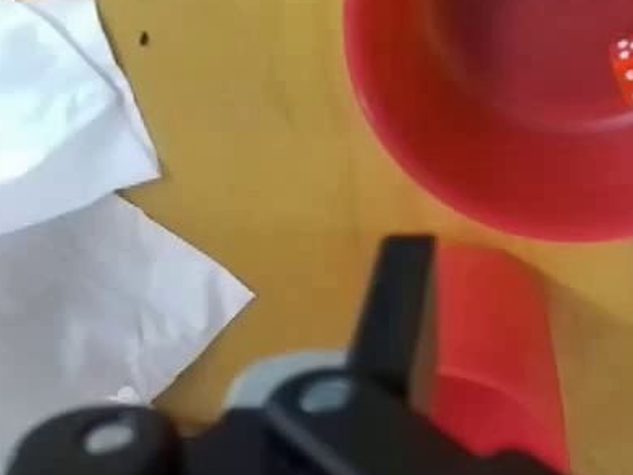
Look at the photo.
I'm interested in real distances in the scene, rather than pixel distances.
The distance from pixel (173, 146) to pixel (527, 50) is 4.8 inches.
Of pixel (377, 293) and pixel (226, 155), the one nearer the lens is pixel (377, 293).
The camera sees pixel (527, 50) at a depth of 13.6 inches.
